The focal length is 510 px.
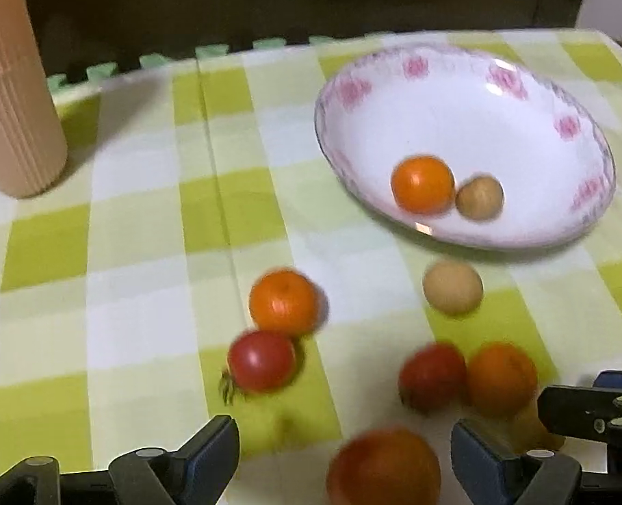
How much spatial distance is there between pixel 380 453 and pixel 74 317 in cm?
16.8

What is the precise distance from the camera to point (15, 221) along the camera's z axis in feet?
0.925

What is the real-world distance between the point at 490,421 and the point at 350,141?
0.582ft

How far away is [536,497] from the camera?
0.249ft

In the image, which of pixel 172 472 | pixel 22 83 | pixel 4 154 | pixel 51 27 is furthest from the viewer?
pixel 51 27

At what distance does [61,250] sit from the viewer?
0.269m

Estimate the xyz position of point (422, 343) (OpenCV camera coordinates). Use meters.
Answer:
(0.053, 0.043, 0.238)

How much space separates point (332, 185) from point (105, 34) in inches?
9.22

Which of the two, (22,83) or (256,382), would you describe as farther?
(22,83)

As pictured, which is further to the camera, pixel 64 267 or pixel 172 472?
pixel 64 267

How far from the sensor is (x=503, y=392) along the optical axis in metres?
0.200

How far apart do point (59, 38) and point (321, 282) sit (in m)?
0.300

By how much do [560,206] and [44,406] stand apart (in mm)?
297

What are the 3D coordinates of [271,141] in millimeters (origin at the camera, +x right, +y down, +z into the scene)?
(-25, -71, 322)

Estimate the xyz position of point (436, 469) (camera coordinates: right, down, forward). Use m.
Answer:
(0.046, 0.079, 0.172)

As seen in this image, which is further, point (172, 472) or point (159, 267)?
point (159, 267)

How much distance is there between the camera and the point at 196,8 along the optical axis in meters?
0.364

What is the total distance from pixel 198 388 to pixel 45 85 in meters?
0.199

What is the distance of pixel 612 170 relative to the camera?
0.868 ft

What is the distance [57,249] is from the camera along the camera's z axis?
0.269 metres

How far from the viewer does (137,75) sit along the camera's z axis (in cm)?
36.9

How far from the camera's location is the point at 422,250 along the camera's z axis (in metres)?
0.272

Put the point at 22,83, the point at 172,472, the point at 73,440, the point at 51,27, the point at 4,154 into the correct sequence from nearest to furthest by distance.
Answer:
the point at 172,472
the point at 73,440
the point at 22,83
the point at 4,154
the point at 51,27
